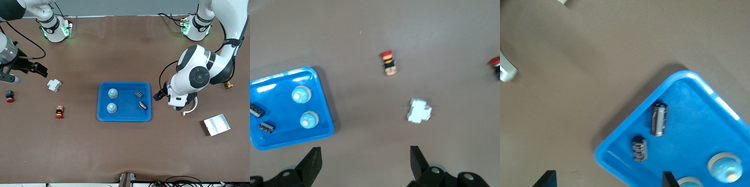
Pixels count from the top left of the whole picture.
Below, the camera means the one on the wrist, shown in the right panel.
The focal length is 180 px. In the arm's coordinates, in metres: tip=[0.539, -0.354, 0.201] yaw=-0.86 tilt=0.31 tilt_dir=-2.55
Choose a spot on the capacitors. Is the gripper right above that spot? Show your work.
Capacitors: pixel (639, 149)
Where the gripper would land: (619, 104)
Error right in the picture ≈ 0.040 m
Error up in the picture ≈ -0.086 m
Picture right, in the arm's axes = (cos(yaw), sin(yaw)) = (cos(-0.86), sin(-0.86)) = (0.652, -0.758)
Picture up, in the arm's axes = (-sin(yaw), cos(yaw)) = (0.758, 0.652)
Move = error right · picture right + error up · picture up = 0.040 · (0.652, -0.758) + (-0.086) · (0.758, 0.652) = (-0.039, -0.086) m
Target = tip + move = (0.539, -0.354) + (-0.039, -0.086) = (0.500, -0.440) m
Distance to move = √((-0.039)² + (-0.086)²) = 0.094 m
Lined up (within 0.02 m)? 0.094 ≥ 0.02, so no
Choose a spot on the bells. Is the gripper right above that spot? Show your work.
Bells: pixel (724, 168)
Where the gripper would land: (619, 104)
Error right in the picture ≈ 0.218 m
Error up in the picture ≈ -0.131 m
Picture right, in the arm's axes = (cos(yaw), sin(yaw)) = (cos(-0.86), sin(-0.86)) = (0.652, -0.758)
Picture up, in the arm's axes = (-sin(yaw), cos(yaw)) = (0.758, 0.652)
Move = error right · picture right + error up · picture up = 0.218 · (0.652, -0.758) + (-0.131) · (0.758, 0.652) = (0.043, -0.251) m
Target = tip + move = (0.539, -0.354) + (0.043, -0.251) = (0.582, -0.605) m
Distance to move = √(0.043² + (-0.251)²) = 0.255 m
Lined up (within 0.02 m)? 0.255 ≥ 0.02, so no
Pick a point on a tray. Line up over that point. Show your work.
Tray: pixel (689, 139)
Where the gripper would land: (619, 104)
Error right in the picture ≈ 0.148 m
Error up in the picture ≈ -0.078 m
Picture right, in the arm's axes = (cos(yaw), sin(yaw)) = (cos(-0.86), sin(-0.86)) = (0.652, -0.758)
Picture up, in the arm's axes = (-sin(yaw), cos(yaw)) = (0.758, 0.652)
Move = error right · picture right + error up · picture up = 0.148 · (0.652, -0.758) + (-0.078) · (0.758, 0.652) = (0.037, -0.163) m
Target = tip + move = (0.539, -0.354) + (0.037, -0.163) = (0.576, -0.517) m
Distance to move = √(0.037² + (-0.163)²) = 0.167 m
Lined up already (within 0.02 m)? 0.167 ≥ 0.02, so no
